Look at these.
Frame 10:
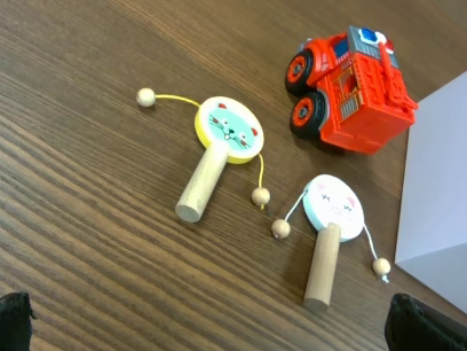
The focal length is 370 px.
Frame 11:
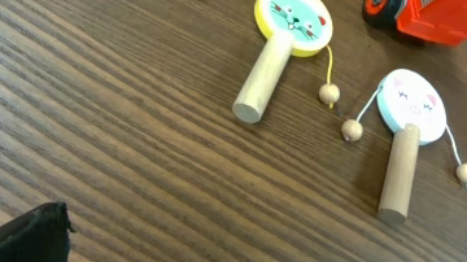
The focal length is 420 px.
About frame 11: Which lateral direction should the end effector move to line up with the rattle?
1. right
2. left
1. right
